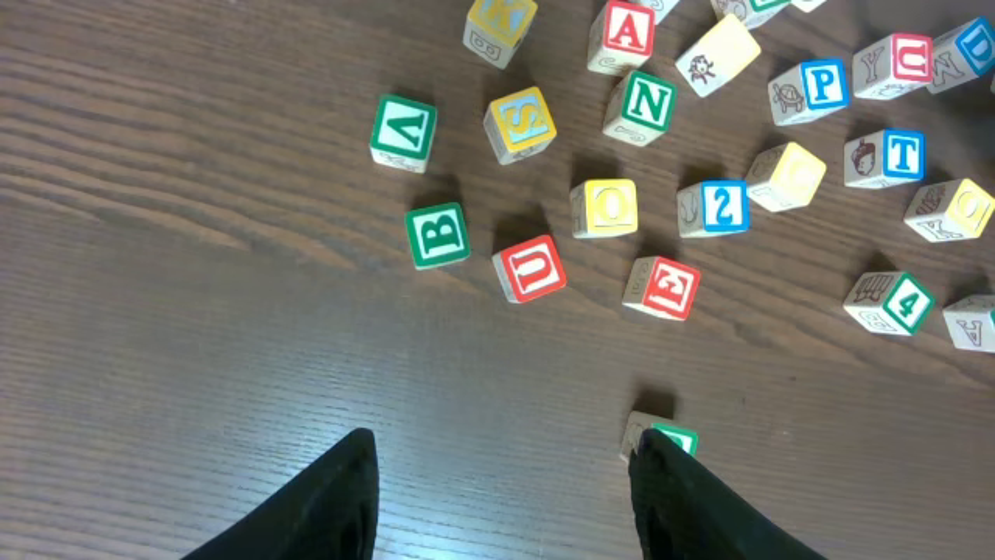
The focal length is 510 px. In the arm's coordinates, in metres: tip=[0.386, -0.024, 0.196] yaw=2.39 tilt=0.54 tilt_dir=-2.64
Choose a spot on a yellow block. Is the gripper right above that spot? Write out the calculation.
Yellow block: at (972, 204)
Where the gripper would land: (435, 355)
Gap right in the picture ≈ 0.339 m
Gap up in the picture ≈ 0.098 m
Picture right, in the arm's axes = (cos(yaw), sin(yaw)) = (cos(2.39), sin(2.39)) = (-0.731, 0.683)
Picture up, in the arm's axes = (-sin(yaw), cos(yaw)) = (-0.683, -0.731)
Move = gap right × picture right + gap up × picture up = 0.339 × (-0.731, 0.683) + 0.098 × (-0.683, -0.731) = (-0.315, 0.160) m
Target = tip + move = (0.386, -0.024) + (-0.315, 0.160) = (0.071, 0.136) m
Length of the move = √((-0.315)² + 0.160²) = 0.353 m
Lined up (within 0.02 m)? 0.353 ≥ 0.02, so no
